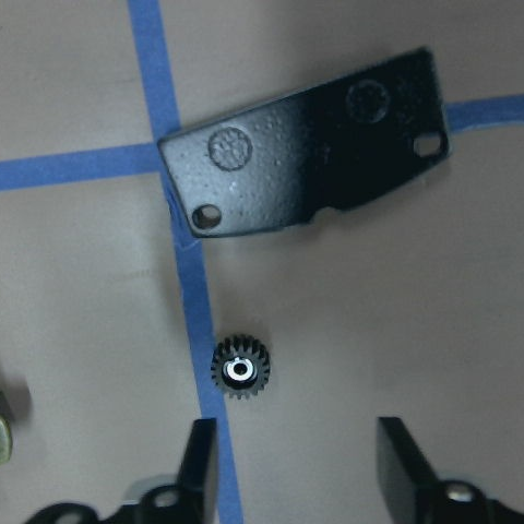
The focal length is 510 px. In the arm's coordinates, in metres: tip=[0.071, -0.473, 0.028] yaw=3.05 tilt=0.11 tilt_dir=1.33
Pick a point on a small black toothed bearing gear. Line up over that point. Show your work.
Small black toothed bearing gear: pixel (240, 366)
Spot straight below the gripper: (291, 390)
Gap right in the image ≈ -0.019 m
Gap up in the image ≈ 0.014 m
Image right, in the arm's axes = (cos(yaw), sin(yaw)) = (cos(3.05), sin(3.05)) = (-0.996, 0.091)
Image up, in the arm's axes = (-sin(yaw), cos(yaw)) = (-0.091, -0.996)
Move = gap right * image right + gap up * image up = -0.019 * (-0.996, 0.091) + 0.014 * (-0.091, -0.996) = (0.018, -0.016) m
Goal = tip + move = (0.071, -0.473) + (0.018, -0.016) = (0.089, -0.489) m
Distance to move = sqrt(0.018^2 + (-0.016)^2) = 0.024 m
Lined up before the move (within 0.02 m)? 0.024 >= 0.02, so no
